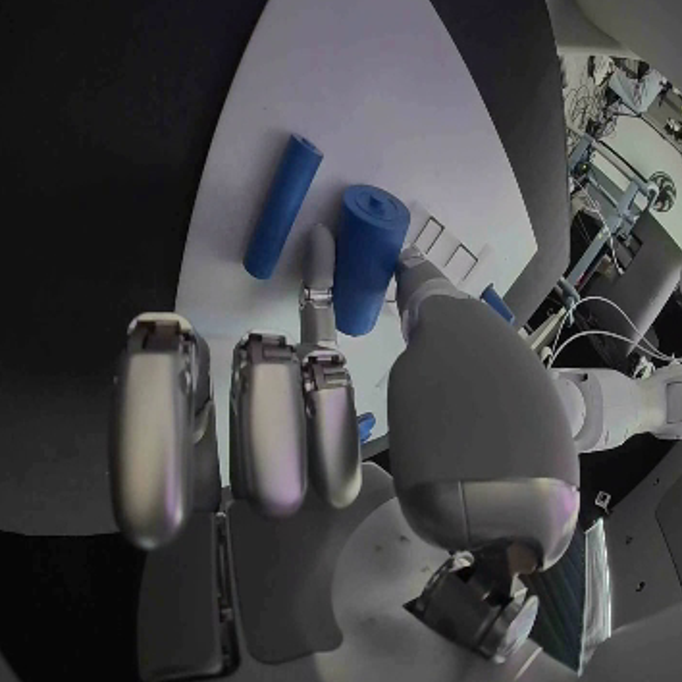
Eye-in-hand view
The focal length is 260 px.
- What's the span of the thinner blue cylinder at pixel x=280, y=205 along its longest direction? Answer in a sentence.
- It's 2.0 inches long.
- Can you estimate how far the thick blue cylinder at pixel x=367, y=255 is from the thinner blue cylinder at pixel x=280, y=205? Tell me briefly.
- Estimated: 1.6 inches.
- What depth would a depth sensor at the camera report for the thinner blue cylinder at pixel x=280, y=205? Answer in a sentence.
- I'd say 3.8 inches.
